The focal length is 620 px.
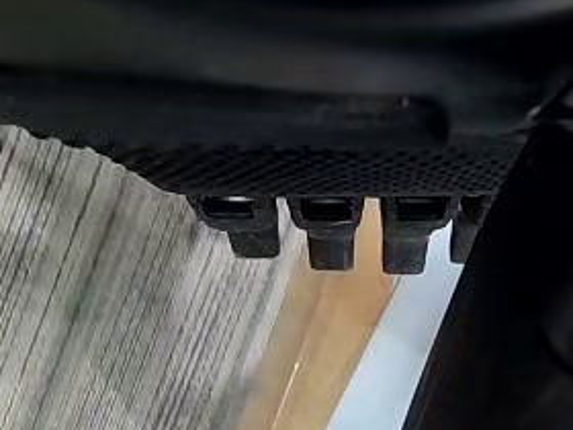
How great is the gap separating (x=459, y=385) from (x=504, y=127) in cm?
2.8

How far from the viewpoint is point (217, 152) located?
9.1cm

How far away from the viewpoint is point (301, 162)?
9.4cm

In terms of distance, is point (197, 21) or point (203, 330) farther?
point (203, 330)

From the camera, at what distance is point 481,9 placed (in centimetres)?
5.0

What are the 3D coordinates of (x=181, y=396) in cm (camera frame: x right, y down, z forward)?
(-10.3, 17.8, 60.3)

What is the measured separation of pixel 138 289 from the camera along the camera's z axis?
58.7cm

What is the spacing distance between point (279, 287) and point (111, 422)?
20.3 cm

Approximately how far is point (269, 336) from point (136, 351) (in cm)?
12.8

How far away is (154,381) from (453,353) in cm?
56.5

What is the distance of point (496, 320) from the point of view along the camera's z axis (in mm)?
62

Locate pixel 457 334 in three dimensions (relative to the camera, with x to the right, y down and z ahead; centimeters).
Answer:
(1.9, 1.4, 6.8)

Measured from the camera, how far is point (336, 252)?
193 millimetres

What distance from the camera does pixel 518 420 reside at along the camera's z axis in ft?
0.196

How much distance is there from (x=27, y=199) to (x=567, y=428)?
0.557 metres

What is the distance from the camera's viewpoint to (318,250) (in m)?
0.195

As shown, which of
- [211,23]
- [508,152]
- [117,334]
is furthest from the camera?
[117,334]

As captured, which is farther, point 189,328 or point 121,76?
point 189,328

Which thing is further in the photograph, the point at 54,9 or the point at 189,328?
the point at 189,328

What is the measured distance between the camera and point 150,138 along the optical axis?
0.072m

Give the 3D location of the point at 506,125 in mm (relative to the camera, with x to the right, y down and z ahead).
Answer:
(22, -9, 63)

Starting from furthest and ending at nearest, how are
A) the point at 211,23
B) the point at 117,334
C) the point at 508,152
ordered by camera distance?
the point at 117,334, the point at 508,152, the point at 211,23
